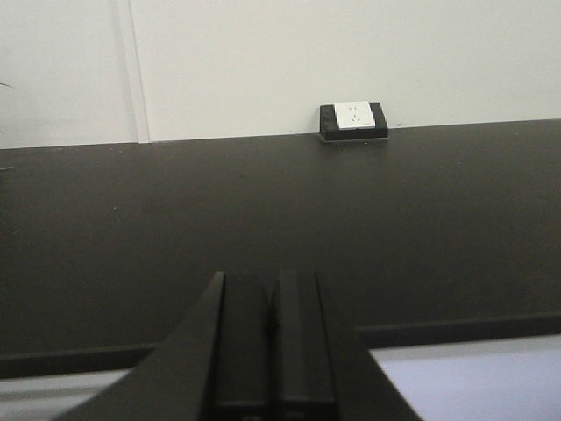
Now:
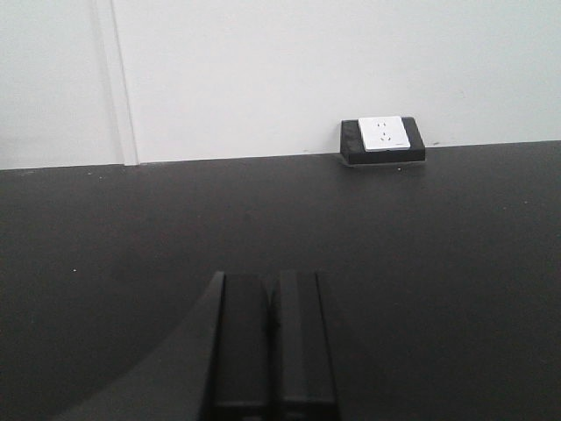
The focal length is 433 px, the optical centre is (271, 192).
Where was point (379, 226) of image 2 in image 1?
[345, 180]
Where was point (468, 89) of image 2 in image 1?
[424, 79]
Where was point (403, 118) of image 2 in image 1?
[370, 103]
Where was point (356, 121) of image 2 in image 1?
[332, 106]
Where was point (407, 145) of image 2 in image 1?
[373, 124]
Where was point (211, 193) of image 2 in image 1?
[214, 161]
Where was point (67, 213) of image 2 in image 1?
[100, 175]
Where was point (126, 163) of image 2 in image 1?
[140, 141]
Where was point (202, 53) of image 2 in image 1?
[204, 48]
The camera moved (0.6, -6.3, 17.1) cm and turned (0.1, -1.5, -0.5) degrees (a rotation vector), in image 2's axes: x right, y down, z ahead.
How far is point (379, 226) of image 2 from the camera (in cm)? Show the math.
Same point in image 1: (345, 180)
Lens distortion: small
Without the rotation = (345, 180) rotated by (-0.1, 1.5, 0.5) degrees = (357, 181)
Shift in y = 181 − 226 = -45 px
Pixels from centre = 181 − 192 = -11 px
Depth = (focal length × move down − pixels from centre × move ahead) / shift = (433 × (-6.3) − (-11) × 17.1) / (-45) = (-2727.9 − (-188.1)) / (-45) = -2539.8 / (-45) = 56.4 cm
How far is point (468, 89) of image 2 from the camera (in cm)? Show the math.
Same point in image 1: (424, 79)
Lens distortion: small
Without the rotation = (424, 79) rotated by (-0.1, 1.5, 0.5) degrees = (438, 80)
Shift in x = 438 − 468 = -30 px
Pixels from centre = 438 − 271 = 167 px
Depth = (focal length × move right − pixels from centre × move ahead) / shift = (433 × 0.6 − 167 × 17.1) / (-30) = (259.8 − 2855.7) / (-30) = -2595.9 / (-30) = 86.5 cm
